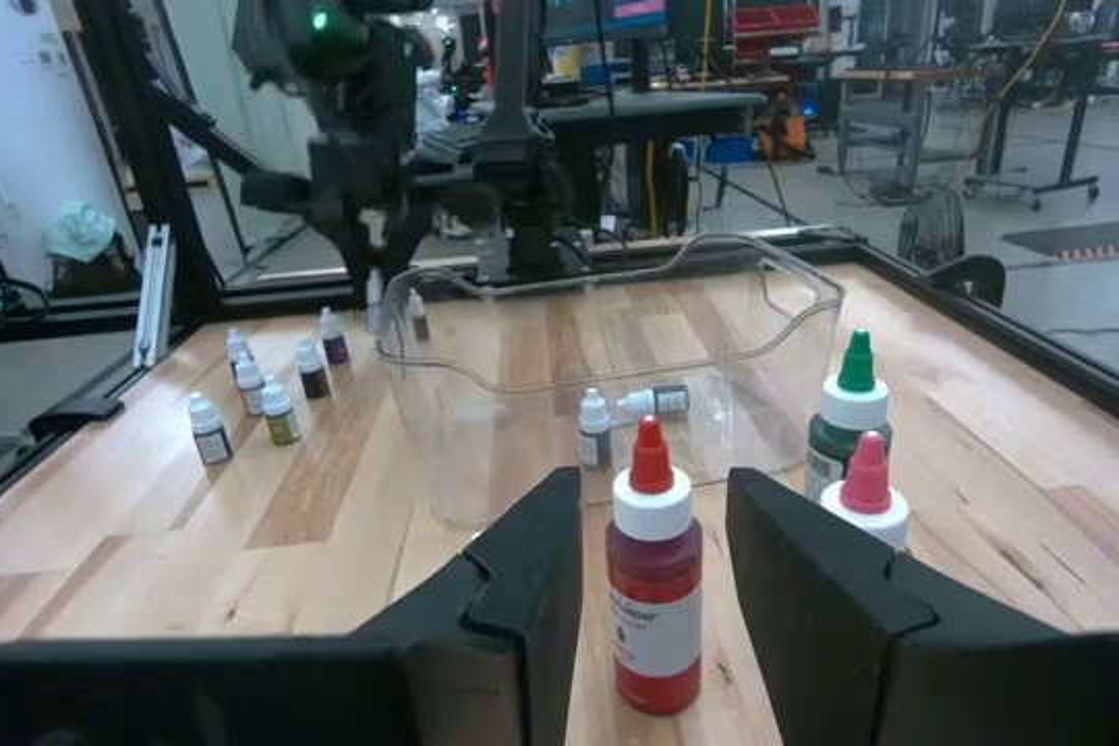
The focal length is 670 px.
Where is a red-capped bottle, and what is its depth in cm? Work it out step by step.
Pixel: (651, 560)
Edges: (608, 565), (701, 565)
Size in the image = 701 - 608 = 93 px
Actual size ~ 3.2 cm
Depth = focal length * actual size / size in the image = 670 * 3.2 / 93 = 23.1 cm
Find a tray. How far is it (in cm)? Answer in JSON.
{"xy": [620, 415], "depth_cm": 33.9}
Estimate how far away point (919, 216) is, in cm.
277.5
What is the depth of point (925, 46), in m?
2.956
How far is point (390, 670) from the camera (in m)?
0.035
